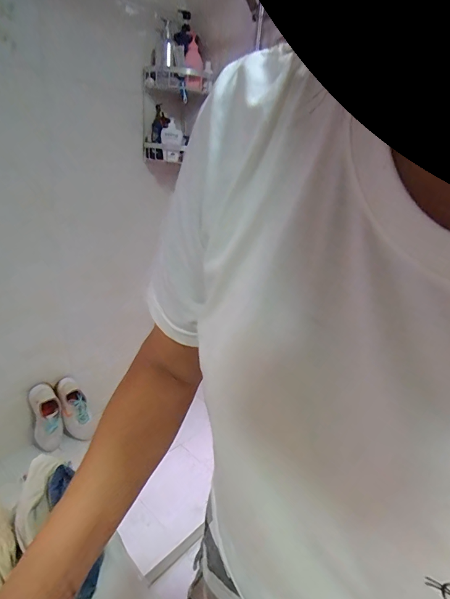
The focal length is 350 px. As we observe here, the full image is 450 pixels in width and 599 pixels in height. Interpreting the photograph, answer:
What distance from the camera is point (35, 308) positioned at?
142.3 centimetres

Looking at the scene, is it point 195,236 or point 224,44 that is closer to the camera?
point 195,236

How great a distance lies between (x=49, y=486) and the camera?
450mm

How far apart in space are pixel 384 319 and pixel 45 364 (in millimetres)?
1703

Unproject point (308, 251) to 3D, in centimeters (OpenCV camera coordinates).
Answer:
(4.5, -2.6, 19.1)

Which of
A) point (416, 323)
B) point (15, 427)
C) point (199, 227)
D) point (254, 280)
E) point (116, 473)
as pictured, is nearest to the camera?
point (416, 323)

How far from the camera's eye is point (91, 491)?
12.12 inches

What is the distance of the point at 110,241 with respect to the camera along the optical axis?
1584 mm

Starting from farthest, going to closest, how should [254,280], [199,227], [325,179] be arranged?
[199,227]
[254,280]
[325,179]

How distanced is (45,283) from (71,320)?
0.838 feet

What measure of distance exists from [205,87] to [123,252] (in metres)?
0.812

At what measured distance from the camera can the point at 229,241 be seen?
23.0 centimetres

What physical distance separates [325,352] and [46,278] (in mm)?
1465

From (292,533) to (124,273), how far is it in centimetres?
155.5

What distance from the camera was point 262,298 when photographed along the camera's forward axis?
0.209 meters

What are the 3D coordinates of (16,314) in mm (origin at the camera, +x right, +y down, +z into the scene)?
(-801, 58, 1361)

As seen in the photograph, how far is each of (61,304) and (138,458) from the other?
1.345m

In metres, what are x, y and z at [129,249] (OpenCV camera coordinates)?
(-0.453, -0.238, 1.674)

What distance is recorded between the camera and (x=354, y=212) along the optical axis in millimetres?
176

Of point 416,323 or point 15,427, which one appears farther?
point 15,427

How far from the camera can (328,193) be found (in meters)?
0.185

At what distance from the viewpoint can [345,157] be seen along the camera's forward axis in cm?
17.8

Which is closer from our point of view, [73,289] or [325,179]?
[325,179]
